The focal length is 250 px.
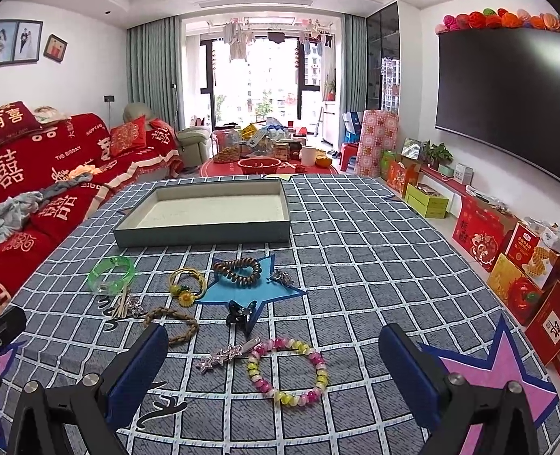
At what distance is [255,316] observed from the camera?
245 millimetres

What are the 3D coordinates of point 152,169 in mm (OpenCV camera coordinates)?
(-1016, -489, 1787)

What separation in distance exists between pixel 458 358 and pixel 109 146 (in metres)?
2.662

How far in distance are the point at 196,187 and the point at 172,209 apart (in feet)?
0.254

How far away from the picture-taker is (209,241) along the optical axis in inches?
14.38

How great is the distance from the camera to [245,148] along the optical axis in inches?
54.86

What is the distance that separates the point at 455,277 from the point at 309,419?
11.51 inches

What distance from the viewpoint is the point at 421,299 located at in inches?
10.35

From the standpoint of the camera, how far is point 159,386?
16.3cm

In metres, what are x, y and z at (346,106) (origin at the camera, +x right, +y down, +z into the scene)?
(0.963, -1.777, 3.241)

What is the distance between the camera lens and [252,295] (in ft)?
0.898

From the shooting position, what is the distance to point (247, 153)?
139.4 centimetres

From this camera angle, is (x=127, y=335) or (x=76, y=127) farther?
(x=76, y=127)

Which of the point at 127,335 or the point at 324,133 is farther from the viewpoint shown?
the point at 324,133

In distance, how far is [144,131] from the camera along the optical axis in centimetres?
203.3

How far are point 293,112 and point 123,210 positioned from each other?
4724mm

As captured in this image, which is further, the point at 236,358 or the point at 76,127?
the point at 76,127
